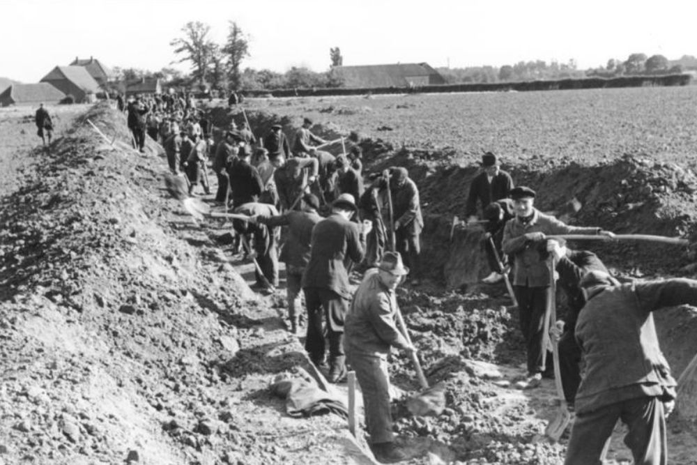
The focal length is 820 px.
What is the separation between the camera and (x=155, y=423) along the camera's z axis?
6918mm

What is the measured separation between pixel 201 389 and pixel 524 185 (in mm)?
8832

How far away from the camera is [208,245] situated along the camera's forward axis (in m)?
14.3

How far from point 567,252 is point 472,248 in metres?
6.29

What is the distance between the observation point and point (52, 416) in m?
5.93

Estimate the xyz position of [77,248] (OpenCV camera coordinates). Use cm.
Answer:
(-352, 21, 1065)

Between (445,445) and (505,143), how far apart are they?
14.7m

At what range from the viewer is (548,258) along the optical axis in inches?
311

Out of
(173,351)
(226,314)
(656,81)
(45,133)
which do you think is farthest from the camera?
(656,81)

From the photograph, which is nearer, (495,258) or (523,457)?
(523,457)

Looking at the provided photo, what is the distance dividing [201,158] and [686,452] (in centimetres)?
1392

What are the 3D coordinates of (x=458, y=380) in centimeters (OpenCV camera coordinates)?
(123, 166, 919)

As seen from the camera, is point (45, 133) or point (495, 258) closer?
point (495, 258)

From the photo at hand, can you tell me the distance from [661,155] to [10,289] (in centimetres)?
1236

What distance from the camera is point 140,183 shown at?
18.9 metres

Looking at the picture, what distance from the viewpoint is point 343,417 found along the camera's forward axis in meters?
8.02

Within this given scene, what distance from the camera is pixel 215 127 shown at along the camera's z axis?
41.6 meters

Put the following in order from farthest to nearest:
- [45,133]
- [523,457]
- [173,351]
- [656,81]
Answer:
[656,81] > [45,133] > [173,351] > [523,457]

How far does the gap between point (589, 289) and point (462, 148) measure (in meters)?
14.9

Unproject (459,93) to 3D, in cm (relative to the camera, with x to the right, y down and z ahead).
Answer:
(826, -1030, 6084)

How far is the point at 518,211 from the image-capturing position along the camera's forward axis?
9.05 m

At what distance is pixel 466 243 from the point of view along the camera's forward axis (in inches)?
551

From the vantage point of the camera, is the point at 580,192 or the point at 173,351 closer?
the point at 173,351
